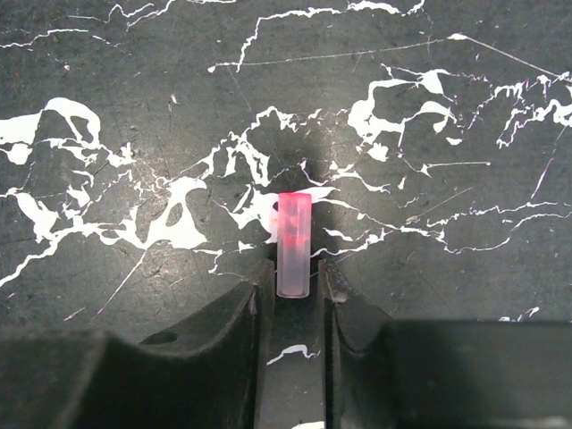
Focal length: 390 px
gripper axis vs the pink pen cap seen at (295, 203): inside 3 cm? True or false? true
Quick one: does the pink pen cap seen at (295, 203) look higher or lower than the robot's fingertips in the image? The pink pen cap seen at (295, 203) is higher in the image.
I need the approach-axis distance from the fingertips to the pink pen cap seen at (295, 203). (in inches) 0.6 in in the pointing direction.
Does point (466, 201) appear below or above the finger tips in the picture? Point (466, 201) appears above the finger tips in the picture.
